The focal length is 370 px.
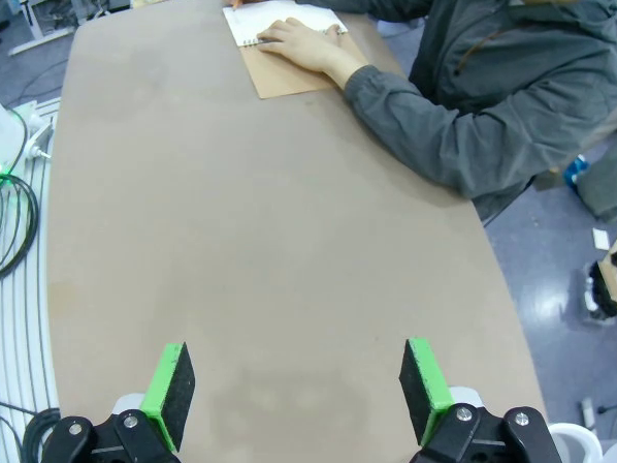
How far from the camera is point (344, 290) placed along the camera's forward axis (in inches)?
17.21

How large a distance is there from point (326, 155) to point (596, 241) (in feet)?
6.241

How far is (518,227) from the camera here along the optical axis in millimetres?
1579

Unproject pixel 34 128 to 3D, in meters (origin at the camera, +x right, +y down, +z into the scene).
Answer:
(-0.592, -0.230, 0.639)

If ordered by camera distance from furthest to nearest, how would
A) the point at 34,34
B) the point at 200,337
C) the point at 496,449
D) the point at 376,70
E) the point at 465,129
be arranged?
the point at 34,34 → the point at 376,70 → the point at 465,129 → the point at 200,337 → the point at 496,449

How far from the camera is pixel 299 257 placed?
0.448 m

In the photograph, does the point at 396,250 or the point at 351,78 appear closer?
the point at 396,250

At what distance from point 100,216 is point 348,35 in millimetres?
528

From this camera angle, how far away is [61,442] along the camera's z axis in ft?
0.230

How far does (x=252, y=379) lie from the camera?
0.383 m

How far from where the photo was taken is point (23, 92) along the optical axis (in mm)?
1610

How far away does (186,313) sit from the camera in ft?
1.326

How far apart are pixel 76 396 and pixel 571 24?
792 mm

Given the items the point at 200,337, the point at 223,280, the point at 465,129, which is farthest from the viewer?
the point at 465,129

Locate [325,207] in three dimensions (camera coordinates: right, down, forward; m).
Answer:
(0.022, -0.031, 0.480)

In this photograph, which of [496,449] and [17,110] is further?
[17,110]

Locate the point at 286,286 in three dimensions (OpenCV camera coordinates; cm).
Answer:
(-2.6, 6.4, 43.1)

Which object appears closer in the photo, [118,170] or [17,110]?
[118,170]

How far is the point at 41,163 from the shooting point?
24.62 inches

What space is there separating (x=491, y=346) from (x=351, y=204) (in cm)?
26.3

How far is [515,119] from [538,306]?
4.431ft

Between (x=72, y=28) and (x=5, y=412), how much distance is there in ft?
7.866

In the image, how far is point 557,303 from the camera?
4.760 feet
